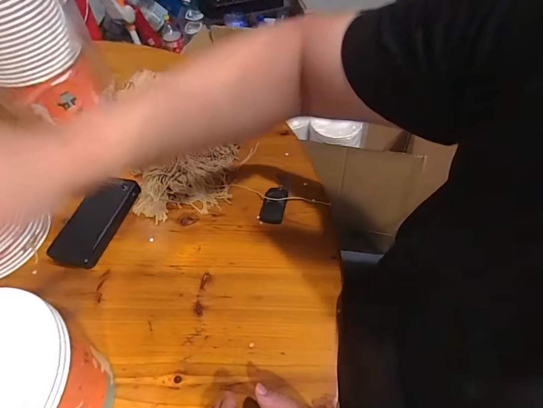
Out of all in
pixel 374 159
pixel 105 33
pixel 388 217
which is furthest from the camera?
pixel 105 33

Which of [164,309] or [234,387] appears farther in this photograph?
[164,309]

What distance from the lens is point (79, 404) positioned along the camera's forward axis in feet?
1.072

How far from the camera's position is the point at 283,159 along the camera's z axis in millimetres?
610

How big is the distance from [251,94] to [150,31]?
7.094 ft

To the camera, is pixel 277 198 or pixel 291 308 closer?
pixel 291 308

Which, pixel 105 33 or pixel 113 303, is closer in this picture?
pixel 113 303

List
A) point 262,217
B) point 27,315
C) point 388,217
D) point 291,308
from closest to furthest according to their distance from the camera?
point 27,315 → point 291,308 → point 262,217 → point 388,217

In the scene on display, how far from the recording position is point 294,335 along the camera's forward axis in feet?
1.419

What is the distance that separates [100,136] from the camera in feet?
1.015

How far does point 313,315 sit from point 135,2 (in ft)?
7.545

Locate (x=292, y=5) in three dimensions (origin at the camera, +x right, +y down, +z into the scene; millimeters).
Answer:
(128, -1189, 2065)

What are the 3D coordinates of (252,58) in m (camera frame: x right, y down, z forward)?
(-0.018, -0.144, 0.341)

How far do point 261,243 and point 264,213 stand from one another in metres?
0.052

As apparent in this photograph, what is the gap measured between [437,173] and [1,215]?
2.282ft

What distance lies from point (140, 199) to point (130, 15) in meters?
1.488

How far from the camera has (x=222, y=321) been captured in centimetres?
44.8

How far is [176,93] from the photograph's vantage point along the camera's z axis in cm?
32.2

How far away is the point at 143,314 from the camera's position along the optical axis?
0.463 meters

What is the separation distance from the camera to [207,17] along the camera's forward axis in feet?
6.469

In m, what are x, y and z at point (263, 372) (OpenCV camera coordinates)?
(-0.010, 0.201, 0.411)

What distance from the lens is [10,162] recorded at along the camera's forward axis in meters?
0.243

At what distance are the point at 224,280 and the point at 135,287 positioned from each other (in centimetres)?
12.7
